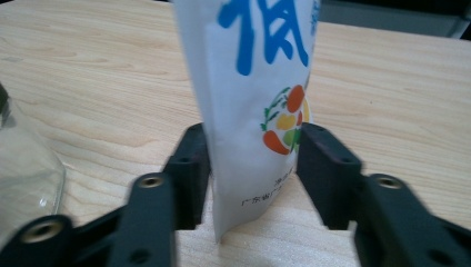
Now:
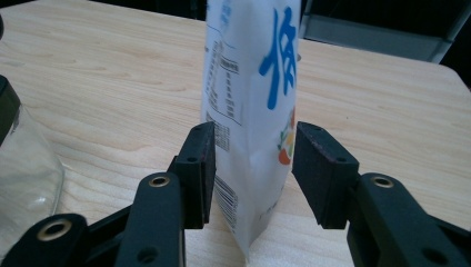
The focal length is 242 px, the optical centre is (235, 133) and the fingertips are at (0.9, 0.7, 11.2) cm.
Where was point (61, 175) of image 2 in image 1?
[62, 175]
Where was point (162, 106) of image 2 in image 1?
[169, 97]
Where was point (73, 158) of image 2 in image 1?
[76, 156]
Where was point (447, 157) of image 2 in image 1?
out of view
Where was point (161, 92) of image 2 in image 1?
[167, 83]
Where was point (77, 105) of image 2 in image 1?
[78, 99]
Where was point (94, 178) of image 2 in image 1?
[98, 177]
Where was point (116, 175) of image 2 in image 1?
[121, 173]
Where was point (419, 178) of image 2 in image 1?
[460, 167]
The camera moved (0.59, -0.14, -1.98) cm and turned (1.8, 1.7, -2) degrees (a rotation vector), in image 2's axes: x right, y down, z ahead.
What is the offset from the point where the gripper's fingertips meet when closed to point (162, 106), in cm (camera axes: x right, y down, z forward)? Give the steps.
Match in image 1: (169, 97)
Lens distortion: small
Without the rotation = (169, 97) rotated by (-1.8, -1.7, 2) degrees = (163, 102)
Parallax in y = 102 − 106 = -4 px, too small to triangulate
Depth by eye ≈ 25.9 cm
Right of the camera = (x − centre x) × depth / focal length = (162 − 235) × 25.9 / 242 = -7.8 cm
Down from the camera = (y − centre y) × depth / focal length = (106 − 133) × 25.9 / 242 = -2.9 cm
From the fingertips = (right, down, depth) − fingertips = (-7.8, -2.9, 25.9) − (0.9, 0.7, 11.2) = (-8.7, -3.6, 14.7) cm
Is that point where the fingertips would close? no
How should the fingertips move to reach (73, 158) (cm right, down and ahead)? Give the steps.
Match in image 1: (76, 156)
Lens distortion: small
Without the rotation = (76, 156) rotated by (-1.8, -1.7, 2) degrees = (64, 158)
Parallax in x = 64 − 73 = -9 px, too small to triangulate
Depth by eye ≈ 19.9 cm
Right of the camera = (x − centre x) × depth / focal length = (73 − 235) × 19.9 / 242 = -13.3 cm
Down from the camera = (y − centre y) × depth / focal length = (158 − 133) × 19.9 / 242 = 2.1 cm
From the fingertips = (right, down, depth) − fingertips = (-13.3, 2.1, 19.9) − (0.9, 0.7, 11.2) = (-14.2, 1.4, 8.7) cm
Is that point where the fingertips would close? no
